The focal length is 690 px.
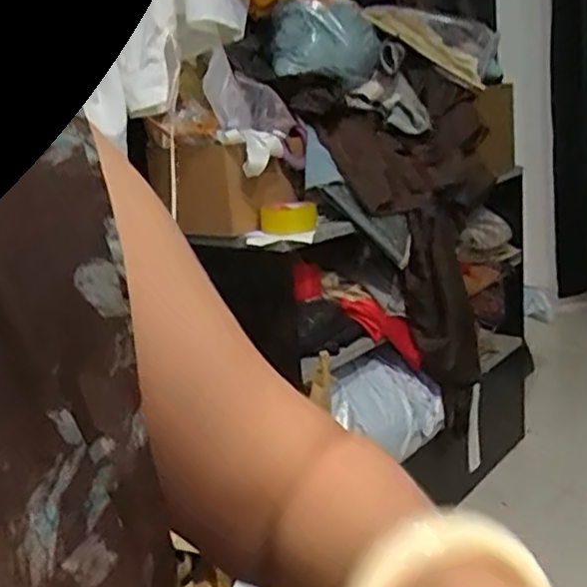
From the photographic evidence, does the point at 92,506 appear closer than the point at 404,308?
Yes

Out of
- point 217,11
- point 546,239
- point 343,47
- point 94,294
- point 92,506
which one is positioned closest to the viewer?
point 92,506

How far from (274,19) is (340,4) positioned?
11.9 cm

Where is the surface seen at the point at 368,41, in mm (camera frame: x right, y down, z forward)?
(121, -405, 1106)

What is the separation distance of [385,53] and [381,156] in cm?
16.2

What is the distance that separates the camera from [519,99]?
5.502 feet

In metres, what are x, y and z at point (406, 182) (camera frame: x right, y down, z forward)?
(0.186, -0.182, 1.123)

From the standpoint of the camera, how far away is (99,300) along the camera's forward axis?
0.728ft

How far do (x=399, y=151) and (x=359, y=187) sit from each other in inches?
4.49

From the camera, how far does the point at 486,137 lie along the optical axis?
1.16m

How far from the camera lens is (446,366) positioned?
4.342 feet

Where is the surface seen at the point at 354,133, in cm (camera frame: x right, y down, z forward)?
(10.0, -26.1, 112.0)

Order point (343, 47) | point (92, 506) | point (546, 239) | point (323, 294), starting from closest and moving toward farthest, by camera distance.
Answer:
1. point (92, 506)
2. point (343, 47)
3. point (323, 294)
4. point (546, 239)

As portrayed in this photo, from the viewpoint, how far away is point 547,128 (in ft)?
4.95

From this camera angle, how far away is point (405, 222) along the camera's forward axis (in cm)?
114.1

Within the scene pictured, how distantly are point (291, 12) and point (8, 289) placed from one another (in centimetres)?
106.1

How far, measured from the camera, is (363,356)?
4.353 ft

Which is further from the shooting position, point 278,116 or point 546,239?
point 546,239

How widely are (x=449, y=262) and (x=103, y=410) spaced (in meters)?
1.01

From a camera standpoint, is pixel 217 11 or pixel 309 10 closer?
pixel 217 11

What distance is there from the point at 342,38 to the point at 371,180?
0.23m

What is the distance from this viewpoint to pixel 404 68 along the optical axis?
47.74 inches

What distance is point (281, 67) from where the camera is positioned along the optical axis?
114.8 centimetres
